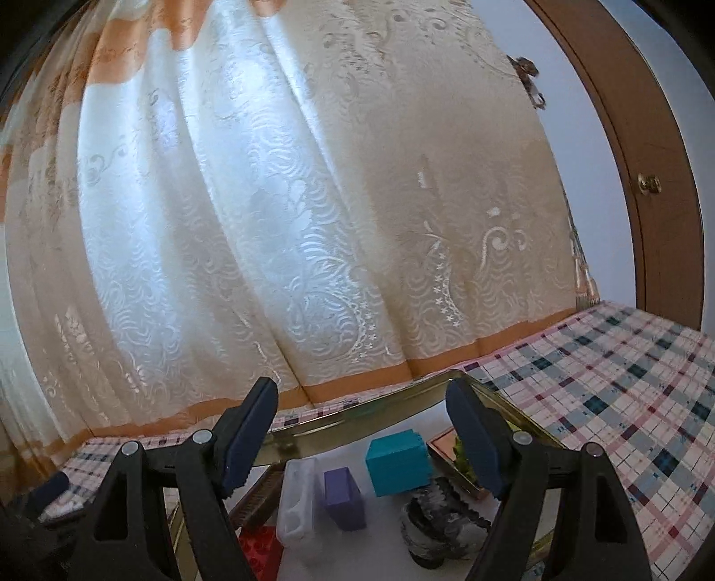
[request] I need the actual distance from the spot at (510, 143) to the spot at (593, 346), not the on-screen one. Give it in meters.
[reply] 0.29
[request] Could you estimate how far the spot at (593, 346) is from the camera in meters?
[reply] 0.27
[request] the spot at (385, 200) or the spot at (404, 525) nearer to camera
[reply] spot at (404, 525)
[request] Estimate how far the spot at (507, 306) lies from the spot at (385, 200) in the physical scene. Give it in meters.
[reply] 0.22
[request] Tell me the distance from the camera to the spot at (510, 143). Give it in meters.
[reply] 0.28
